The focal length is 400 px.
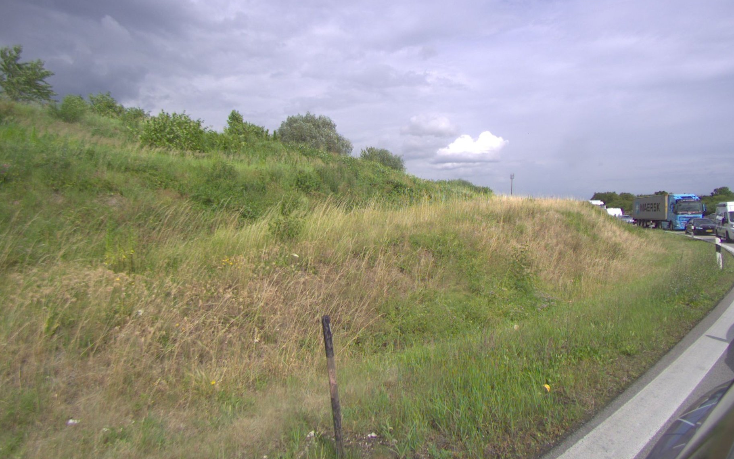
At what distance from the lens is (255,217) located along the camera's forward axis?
11341 millimetres

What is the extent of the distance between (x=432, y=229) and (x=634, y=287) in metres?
5.05

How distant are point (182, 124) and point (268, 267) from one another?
1394 cm

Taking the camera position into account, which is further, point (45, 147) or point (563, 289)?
point (45, 147)

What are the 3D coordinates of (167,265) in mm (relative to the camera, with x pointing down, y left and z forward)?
(517, 2998, 6043)

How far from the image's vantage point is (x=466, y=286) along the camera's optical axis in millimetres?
8384

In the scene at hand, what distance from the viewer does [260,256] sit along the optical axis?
6573mm

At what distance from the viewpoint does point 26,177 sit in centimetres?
916

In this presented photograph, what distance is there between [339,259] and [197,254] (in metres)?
2.30

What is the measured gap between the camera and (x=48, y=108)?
54.5 ft

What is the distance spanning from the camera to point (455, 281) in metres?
8.17

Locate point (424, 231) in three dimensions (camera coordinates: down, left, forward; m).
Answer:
(0.06, -1.38, 9.59)

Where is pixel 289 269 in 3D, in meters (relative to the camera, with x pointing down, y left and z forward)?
(0.57, 1.14, 5.94)

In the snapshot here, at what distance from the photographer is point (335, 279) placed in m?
6.66

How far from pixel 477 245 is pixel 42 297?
8831 millimetres

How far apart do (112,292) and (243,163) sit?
11.7 meters

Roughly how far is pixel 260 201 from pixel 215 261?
251 inches

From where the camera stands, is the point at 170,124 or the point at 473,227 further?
the point at 170,124

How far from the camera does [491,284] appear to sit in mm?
8204

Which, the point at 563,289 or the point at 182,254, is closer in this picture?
the point at 182,254

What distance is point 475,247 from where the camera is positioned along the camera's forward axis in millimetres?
10288

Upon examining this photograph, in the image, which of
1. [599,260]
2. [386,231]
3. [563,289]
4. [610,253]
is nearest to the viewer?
[386,231]

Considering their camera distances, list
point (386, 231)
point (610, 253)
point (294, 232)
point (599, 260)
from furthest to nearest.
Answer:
point (610, 253) → point (599, 260) → point (386, 231) → point (294, 232)
